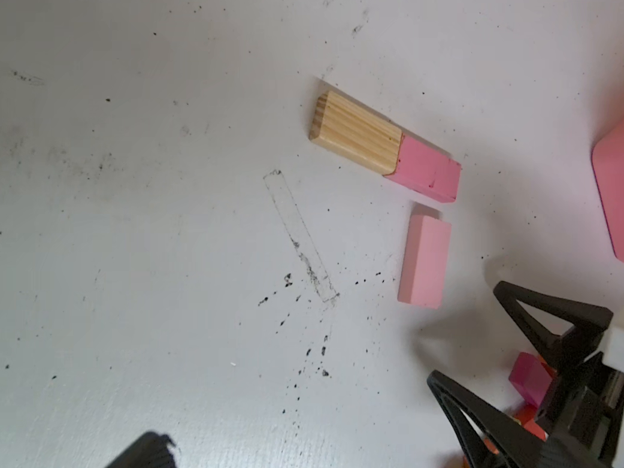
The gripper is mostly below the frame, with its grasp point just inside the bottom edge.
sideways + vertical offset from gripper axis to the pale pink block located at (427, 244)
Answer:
1.9 inches to the right, 2.0 inches down
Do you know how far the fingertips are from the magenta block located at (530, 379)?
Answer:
approx 12.0 inches
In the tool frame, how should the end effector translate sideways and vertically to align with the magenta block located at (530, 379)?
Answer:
5.9 inches to the right, 7.1 inches down
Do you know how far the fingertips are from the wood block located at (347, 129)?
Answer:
approx 7.4 inches
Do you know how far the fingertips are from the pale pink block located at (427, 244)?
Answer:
approx 7.8 inches
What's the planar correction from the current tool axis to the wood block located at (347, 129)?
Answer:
0.3 inches to the left, 1.0 inches up
